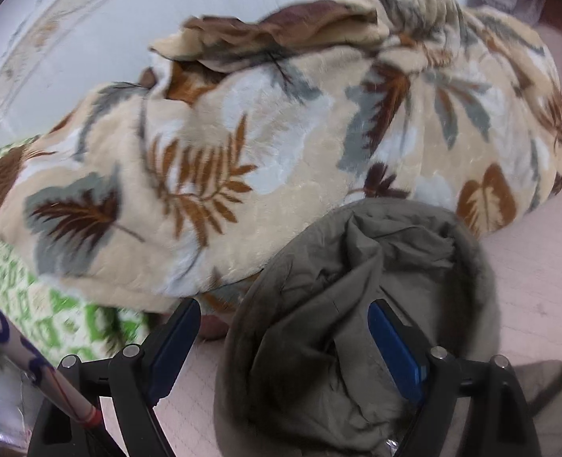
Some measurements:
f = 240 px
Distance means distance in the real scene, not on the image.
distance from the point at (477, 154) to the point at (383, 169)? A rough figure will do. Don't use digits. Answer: One hundred thirty-seven millimetres.
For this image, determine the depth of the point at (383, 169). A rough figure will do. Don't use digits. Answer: Two hundred thirteen millimetres.
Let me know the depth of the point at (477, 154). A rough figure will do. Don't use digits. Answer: Two hundred eight millimetres.
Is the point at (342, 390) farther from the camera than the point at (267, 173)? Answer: No.
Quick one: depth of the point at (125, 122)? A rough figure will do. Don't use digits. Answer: Two hundred fifteen millimetres.
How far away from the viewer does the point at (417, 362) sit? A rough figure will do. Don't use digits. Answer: Sixty-two millimetres.
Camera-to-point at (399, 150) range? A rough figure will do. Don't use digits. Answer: Two hundred ten millimetres.
